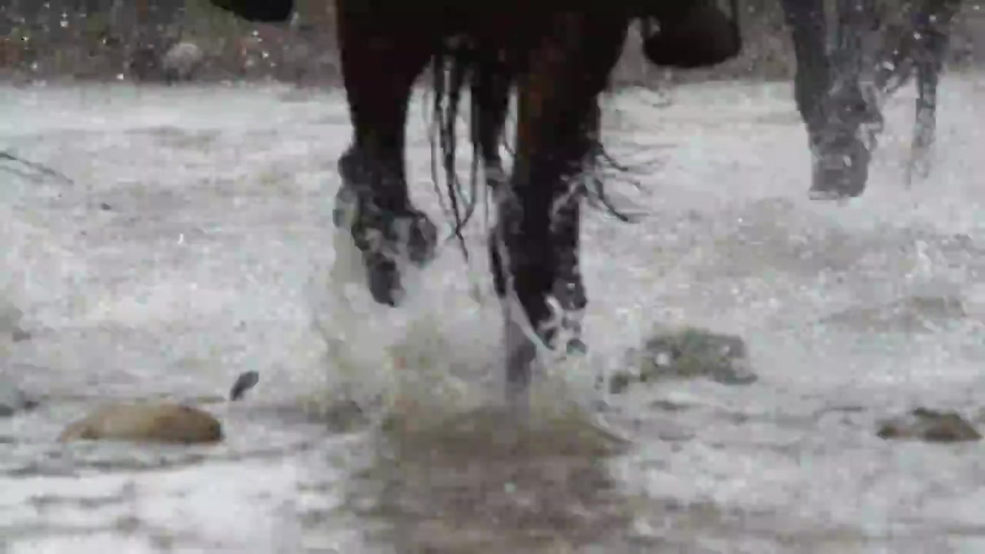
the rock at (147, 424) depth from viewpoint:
3.36 m
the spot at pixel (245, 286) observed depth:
4.30 m
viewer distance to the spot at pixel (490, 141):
3.70 m
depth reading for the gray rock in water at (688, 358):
3.82 m
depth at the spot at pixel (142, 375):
3.73 m
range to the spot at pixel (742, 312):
4.15 m
